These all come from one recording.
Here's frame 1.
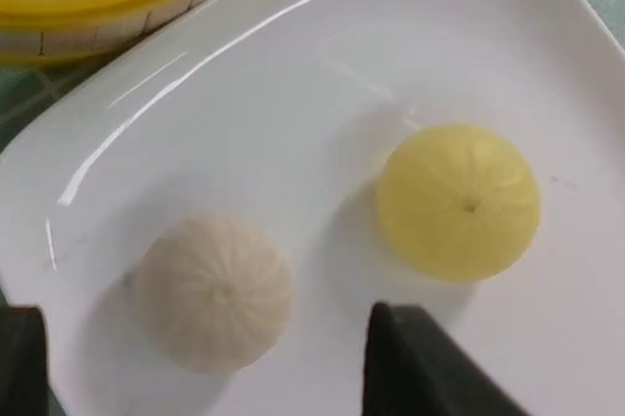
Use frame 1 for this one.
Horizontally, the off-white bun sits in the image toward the left.
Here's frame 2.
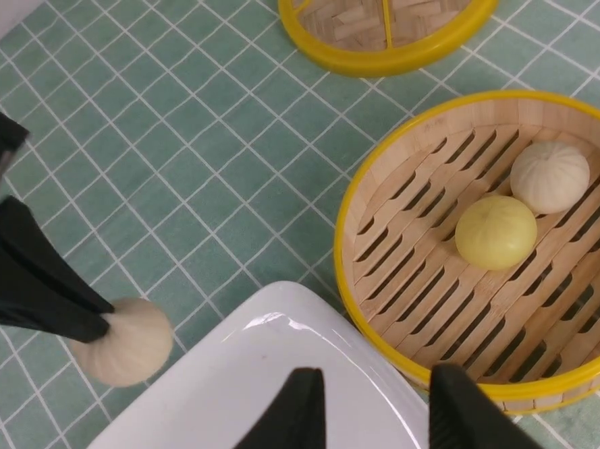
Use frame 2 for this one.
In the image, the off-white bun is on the right.
